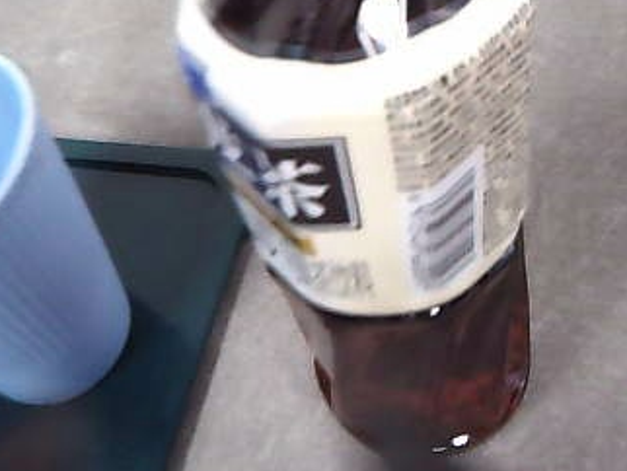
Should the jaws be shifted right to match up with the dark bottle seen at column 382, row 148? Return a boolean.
True
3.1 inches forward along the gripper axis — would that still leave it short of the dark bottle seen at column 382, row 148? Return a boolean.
False
